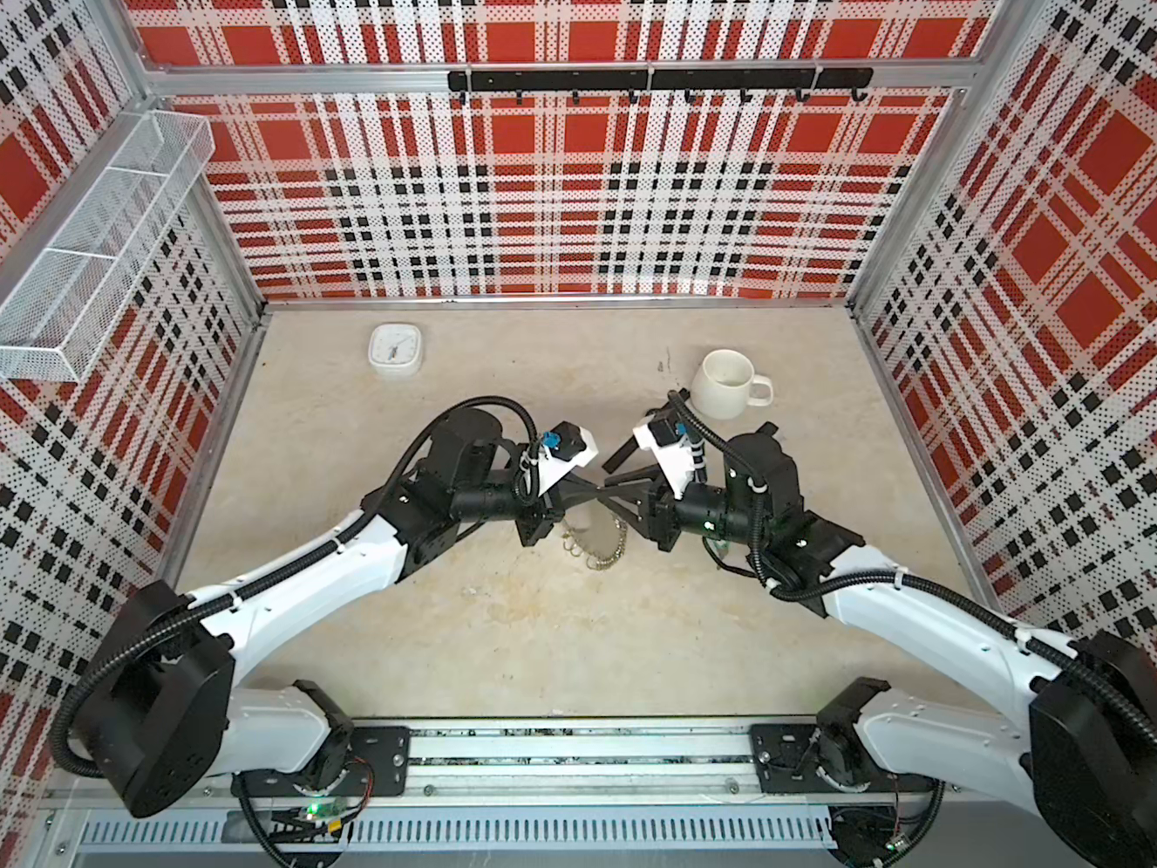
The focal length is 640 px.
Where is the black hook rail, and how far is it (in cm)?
(635, 82), 92.2 cm
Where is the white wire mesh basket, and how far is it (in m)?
(44, 331), 0.690 m
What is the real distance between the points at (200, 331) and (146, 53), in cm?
43.2
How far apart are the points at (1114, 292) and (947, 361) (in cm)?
30.6
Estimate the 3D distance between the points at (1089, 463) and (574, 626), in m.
0.662
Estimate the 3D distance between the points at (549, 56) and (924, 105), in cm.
57.9
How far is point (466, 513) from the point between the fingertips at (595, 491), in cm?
17.4
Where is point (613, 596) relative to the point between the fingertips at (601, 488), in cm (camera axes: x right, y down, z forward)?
2.8, 16.8, 10.2
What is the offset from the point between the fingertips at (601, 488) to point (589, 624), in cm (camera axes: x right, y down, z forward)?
-0.7, 19.7, 7.9
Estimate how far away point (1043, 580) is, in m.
0.835
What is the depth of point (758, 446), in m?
0.646
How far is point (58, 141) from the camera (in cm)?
78.2
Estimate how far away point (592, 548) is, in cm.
90.7
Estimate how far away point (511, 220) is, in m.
1.165
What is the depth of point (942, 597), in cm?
51.5
